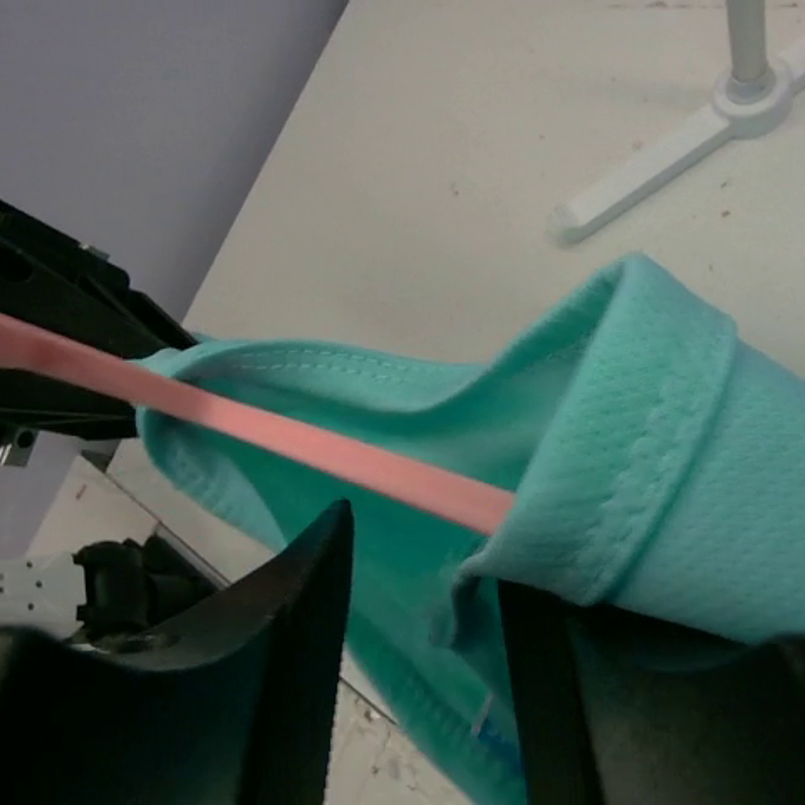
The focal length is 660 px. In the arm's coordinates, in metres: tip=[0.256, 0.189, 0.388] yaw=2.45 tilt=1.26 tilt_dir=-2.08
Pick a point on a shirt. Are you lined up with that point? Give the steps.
Shirt: pixel (669, 453)
Going straight down, the gripper lands at: (424, 492)
Offset right in the image ≈ 0.060 m
Offset up in the image ≈ -0.009 m (as if seen from straight overhead; perspective puts the point's pixel above the landing spot)
Image right, in the arm's axes = (cos(yaw), sin(yaw)) = (cos(2.45), sin(2.45)) = (-0.770, 0.638)
Image up, in the arm's axes = (-sin(yaw), cos(yaw)) = (-0.638, -0.770)
Move = offset right × image right + offset up × image up = 0.060 × (-0.770, 0.638) + (-0.009) × (-0.638, -0.770) = (-0.040, 0.045) m
New position = tip + move = (0.256, 0.189) + (-0.040, 0.045) = (0.216, 0.234) m
Length of the move = √((-0.040)² + 0.045²) = 0.060 m
Lined up (within 0.02 m)? 0.060 ≥ 0.02, so no
